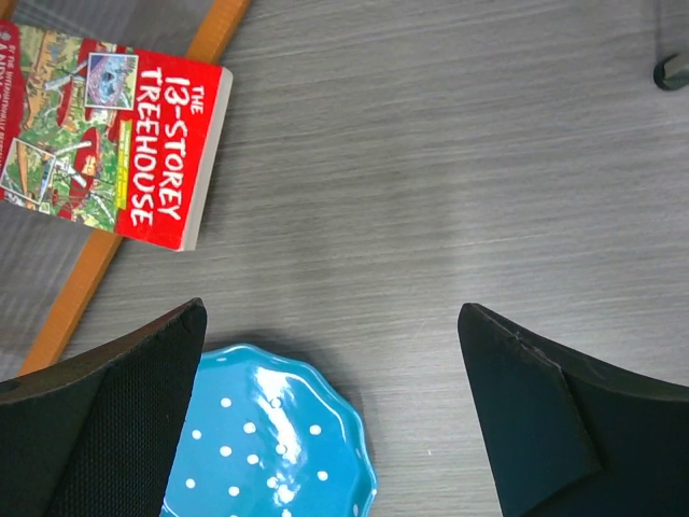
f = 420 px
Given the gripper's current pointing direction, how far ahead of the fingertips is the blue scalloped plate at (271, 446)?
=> 1.8 centimeters
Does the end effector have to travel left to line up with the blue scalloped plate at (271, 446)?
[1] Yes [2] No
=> 1
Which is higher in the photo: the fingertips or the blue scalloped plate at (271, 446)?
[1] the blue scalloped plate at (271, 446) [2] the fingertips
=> 2
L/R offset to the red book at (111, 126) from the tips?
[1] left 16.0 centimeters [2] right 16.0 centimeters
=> 1
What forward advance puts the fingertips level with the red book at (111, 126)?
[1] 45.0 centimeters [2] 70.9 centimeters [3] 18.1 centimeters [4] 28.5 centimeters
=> 3
